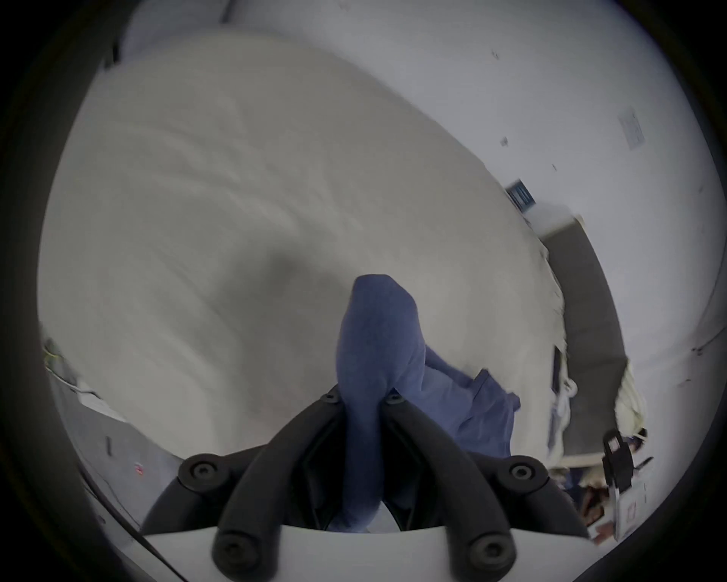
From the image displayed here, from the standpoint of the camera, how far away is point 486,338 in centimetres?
34.4

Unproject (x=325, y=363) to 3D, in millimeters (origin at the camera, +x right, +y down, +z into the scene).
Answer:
(-36, 67, 190)

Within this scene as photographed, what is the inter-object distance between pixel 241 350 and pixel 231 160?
205 mm

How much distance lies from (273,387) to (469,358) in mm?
284

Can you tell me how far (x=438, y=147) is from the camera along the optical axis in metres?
0.492

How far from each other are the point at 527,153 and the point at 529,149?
0.087 feet

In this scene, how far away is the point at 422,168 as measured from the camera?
1.262 ft

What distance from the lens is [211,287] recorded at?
152mm

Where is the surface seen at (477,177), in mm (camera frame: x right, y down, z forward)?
(386, -388, 599)

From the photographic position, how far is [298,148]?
23.5 centimetres

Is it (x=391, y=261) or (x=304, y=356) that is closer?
(x=304, y=356)

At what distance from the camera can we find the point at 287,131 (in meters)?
0.232

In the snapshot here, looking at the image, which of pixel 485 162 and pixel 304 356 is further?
pixel 485 162

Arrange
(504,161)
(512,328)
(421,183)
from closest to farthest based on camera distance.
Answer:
(421,183), (512,328), (504,161)

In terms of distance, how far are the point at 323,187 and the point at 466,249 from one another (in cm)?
28.8

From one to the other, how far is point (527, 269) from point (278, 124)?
2.552 feet

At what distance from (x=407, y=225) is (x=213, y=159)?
0.272 meters

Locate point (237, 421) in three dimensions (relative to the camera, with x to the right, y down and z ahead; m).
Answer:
(-0.103, 0.105, 0.134)

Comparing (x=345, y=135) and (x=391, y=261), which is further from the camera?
(x=345, y=135)

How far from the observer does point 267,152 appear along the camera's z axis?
209 millimetres

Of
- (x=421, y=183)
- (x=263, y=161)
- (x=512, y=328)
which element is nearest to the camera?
(x=263, y=161)

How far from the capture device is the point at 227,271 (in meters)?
0.163

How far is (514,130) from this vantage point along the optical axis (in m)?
0.644
